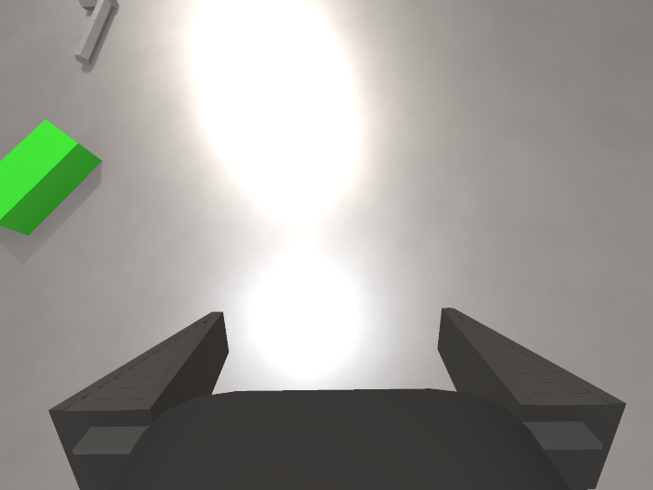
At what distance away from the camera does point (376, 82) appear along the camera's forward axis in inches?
6.90

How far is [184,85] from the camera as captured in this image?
0.627 feet

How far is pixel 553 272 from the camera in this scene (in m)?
0.132

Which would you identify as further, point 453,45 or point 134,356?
point 453,45

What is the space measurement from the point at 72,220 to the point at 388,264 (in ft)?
0.559

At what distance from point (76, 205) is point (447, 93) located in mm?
212

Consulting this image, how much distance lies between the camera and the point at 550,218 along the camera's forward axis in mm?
140

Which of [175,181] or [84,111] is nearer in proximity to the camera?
[175,181]

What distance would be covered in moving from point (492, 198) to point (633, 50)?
0.384 feet

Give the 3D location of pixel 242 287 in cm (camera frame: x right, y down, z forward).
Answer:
(-3.9, 2.0, 14.6)

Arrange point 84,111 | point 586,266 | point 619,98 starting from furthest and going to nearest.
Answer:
point 84,111, point 619,98, point 586,266

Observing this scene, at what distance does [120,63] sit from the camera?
20.4cm

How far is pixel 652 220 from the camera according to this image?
135 millimetres

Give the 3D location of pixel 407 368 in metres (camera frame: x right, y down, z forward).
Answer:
(0.033, 0.051, 0.127)

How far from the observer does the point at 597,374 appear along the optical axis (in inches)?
4.68

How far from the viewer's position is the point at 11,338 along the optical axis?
15.1 centimetres

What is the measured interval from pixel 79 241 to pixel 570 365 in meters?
0.235
